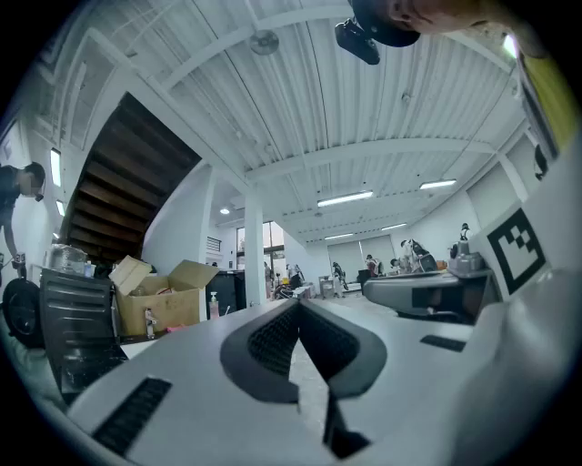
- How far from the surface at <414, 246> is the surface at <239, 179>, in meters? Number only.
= 3.22
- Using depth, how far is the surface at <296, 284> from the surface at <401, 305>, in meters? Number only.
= 6.12
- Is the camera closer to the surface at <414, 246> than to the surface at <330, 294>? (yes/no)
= Yes
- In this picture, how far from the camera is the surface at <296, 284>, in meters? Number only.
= 5.79
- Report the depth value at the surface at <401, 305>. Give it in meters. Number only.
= 0.10
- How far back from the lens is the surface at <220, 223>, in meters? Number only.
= 7.91
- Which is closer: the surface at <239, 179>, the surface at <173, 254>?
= surface at <173, 254>
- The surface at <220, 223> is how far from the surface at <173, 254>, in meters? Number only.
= 7.19
